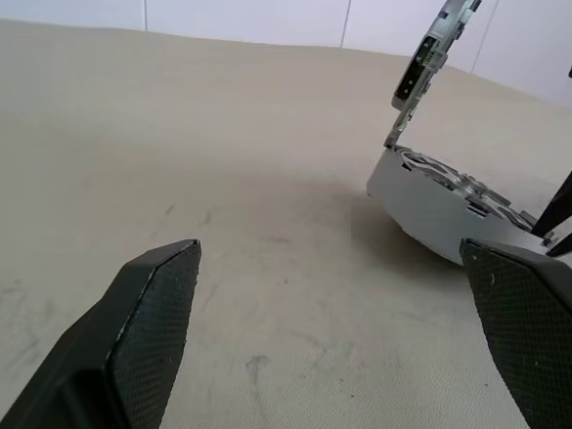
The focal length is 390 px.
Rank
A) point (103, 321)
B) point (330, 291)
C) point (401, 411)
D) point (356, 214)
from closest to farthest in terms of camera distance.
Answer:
point (103, 321) < point (401, 411) < point (330, 291) < point (356, 214)

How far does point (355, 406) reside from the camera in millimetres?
128

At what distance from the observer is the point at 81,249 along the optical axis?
174mm

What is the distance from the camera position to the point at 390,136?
0.675 feet

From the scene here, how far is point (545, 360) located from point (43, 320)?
0.507 ft

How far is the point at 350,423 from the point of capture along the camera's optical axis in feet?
0.40

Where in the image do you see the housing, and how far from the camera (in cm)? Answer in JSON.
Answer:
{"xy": [436, 209], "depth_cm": 18.4}

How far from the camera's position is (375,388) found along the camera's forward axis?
0.443 feet

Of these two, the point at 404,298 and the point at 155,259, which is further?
the point at 404,298

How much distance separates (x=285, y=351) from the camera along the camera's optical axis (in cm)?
14.3

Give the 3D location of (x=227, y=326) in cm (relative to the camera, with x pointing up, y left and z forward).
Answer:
(-4.4, 2.3, 14.9)

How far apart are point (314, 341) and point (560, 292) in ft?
0.32

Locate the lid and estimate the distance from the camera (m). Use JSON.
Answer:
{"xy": [434, 54], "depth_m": 0.170}

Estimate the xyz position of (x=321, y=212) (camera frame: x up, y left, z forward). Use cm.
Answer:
(0.1, -2.1, 22.8)

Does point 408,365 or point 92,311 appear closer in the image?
point 92,311

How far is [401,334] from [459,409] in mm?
35

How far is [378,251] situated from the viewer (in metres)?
0.20

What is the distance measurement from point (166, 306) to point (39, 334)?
88 mm

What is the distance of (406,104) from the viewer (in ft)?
0.61
